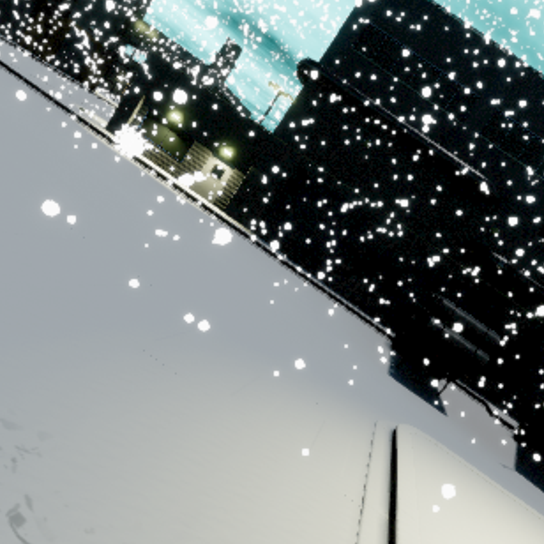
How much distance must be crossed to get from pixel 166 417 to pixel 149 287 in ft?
15.7

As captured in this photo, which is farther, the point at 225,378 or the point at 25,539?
the point at 225,378

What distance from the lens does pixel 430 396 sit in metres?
19.2

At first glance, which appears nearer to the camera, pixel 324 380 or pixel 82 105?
pixel 324 380

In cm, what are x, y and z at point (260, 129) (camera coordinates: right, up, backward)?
(-41, 751, -3150)

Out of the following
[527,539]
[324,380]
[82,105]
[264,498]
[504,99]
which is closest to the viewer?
[264,498]

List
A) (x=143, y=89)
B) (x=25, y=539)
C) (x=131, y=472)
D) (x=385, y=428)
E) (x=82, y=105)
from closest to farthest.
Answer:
(x=25, y=539) < (x=131, y=472) < (x=385, y=428) < (x=143, y=89) < (x=82, y=105)

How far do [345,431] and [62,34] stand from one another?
6390 centimetres

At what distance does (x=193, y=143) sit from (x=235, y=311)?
2080cm

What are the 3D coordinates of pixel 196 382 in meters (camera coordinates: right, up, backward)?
(-1.01, -1.57, -7.98)

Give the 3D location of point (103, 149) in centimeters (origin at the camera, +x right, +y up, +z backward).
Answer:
(-726, 530, -2675)

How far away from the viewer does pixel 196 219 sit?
79.7ft

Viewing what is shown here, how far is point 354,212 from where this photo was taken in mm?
30627

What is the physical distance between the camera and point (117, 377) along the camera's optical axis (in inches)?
266

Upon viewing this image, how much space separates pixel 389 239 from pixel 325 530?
2468cm

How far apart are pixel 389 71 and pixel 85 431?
1127 inches

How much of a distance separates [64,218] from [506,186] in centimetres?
2349

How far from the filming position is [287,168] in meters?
31.2

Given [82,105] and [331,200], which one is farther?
[82,105]

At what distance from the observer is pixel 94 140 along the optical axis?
1095 inches

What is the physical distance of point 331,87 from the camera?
97.1 ft

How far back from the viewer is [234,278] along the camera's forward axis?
56.4 feet

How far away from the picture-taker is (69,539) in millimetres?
3973
